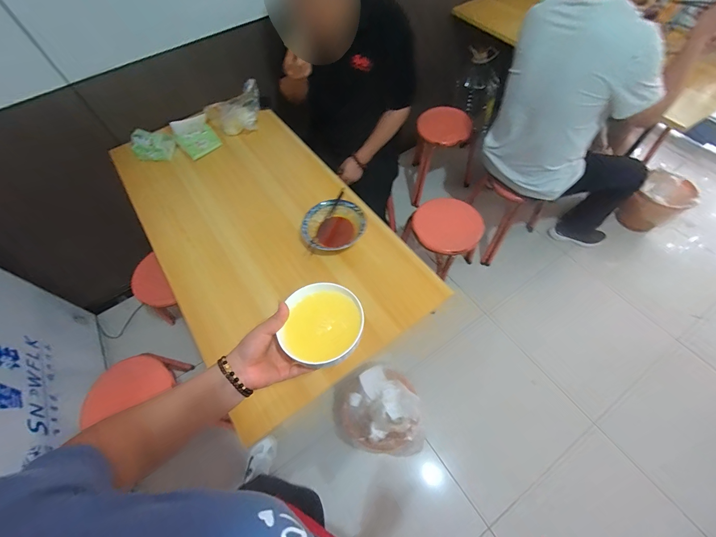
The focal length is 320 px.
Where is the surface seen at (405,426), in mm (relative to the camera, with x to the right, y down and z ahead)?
(160, 538, 1072)

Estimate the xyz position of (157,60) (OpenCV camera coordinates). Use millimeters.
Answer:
(-682, -706, 1073)

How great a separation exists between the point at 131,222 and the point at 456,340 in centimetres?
159.0

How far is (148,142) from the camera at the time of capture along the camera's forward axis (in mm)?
1081

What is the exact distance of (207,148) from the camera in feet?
3.656

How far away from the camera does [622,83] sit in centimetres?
90.4

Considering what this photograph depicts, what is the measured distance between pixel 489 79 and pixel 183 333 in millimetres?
2194

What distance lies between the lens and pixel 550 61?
988mm

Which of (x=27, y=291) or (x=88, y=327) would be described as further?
(x=88, y=327)

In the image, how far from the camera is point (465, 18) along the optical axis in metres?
1.553

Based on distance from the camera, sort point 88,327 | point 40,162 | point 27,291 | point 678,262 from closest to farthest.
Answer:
point 40,162 < point 27,291 < point 88,327 < point 678,262

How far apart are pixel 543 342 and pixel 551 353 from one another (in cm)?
5.4

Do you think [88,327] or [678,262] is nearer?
[88,327]

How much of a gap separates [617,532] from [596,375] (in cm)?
54.4

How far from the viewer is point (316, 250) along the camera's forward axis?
2.811 ft

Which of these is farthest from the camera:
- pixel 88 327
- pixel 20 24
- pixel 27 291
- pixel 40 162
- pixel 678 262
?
pixel 678 262

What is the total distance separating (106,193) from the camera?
1303 millimetres

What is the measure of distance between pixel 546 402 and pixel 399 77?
1.499 meters

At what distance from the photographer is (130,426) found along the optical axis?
0.393 m

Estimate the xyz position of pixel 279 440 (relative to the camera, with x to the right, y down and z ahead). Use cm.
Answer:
(-31.1, 68.3, 125.3)

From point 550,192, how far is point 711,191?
165.6 centimetres

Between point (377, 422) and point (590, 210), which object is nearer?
point (377, 422)

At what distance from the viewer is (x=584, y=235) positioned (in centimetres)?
158.3
